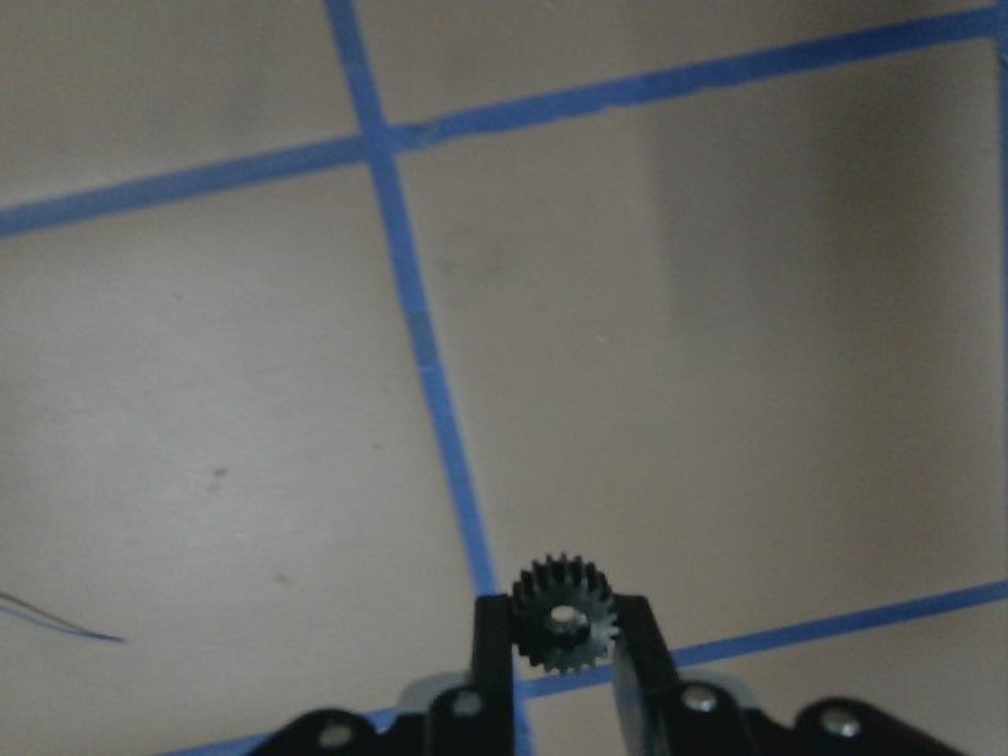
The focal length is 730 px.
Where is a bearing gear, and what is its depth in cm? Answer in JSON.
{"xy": [561, 599], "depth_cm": 14.5}
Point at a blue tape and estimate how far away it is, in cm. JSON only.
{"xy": [956, 27], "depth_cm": 26.6}
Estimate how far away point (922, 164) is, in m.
0.279
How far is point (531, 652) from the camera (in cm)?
14.8
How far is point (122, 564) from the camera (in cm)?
30.5
